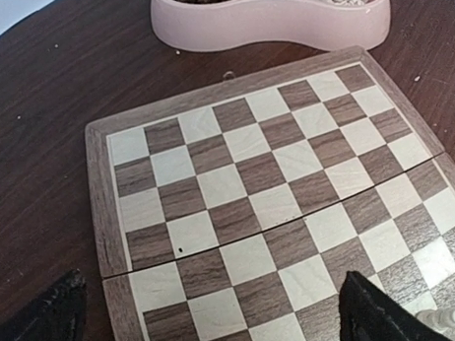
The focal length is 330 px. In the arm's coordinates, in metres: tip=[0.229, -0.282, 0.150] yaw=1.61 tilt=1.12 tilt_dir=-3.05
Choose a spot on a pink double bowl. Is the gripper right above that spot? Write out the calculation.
Pink double bowl: pixel (273, 12)
Where the gripper would land: (232, 322)
Offset right in the image ≈ 0.056 m
Offset up in the image ≈ 0.294 m
Image right, in the arm's axes = (cos(yaw), sin(yaw)) = (cos(1.61), sin(1.61)) = (-0.039, 0.999)
Image up, in the arm's axes = (-sin(yaw), cos(yaw)) = (-0.999, -0.039)
Move = offset right * image right + offset up * image up = 0.056 * (-0.039, 0.999) + 0.294 * (-0.999, -0.039) = (-0.296, 0.044) m
Target = tip + move = (0.229, -0.282) + (-0.296, 0.044) = (-0.067, -0.238) m
Length of the move = sqrt((-0.296)^2 + 0.044^2) = 0.299 m
Lined up (within 0.02 m)? 0.299 >= 0.02, so no
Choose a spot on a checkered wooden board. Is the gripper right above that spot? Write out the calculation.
Checkered wooden board: pixel (262, 291)
Where the gripper would land: (232, 322)
Offset right in the image ≈ 0.020 m
Offset up in the image ≈ 0.020 m
Image right, in the arm's axes = (cos(yaw), sin(yaw)) = (cos(1.61), sin(1.61)) = (-0.039, 0.999)
Image up, in the arm's axes = (-sin(yaw), cos(yaw)) = (-0.999, -0.039)
Move = offset right * image right + offset up * image up = 0.020 * (-0.039, 0.999) + 0.020 * (-0.999, -0.039) = (-0.021, 0.019) m
Target = tip + move = (0.229, -0.282) + (-0.021, 0.019) = (0.208, -0.263) m
Length of the move = sqrt((-0.021)^2 + 0.019^2) = 0.028 m
Lined up (within 0.02 m)? 0.028 >= 0.02, so no
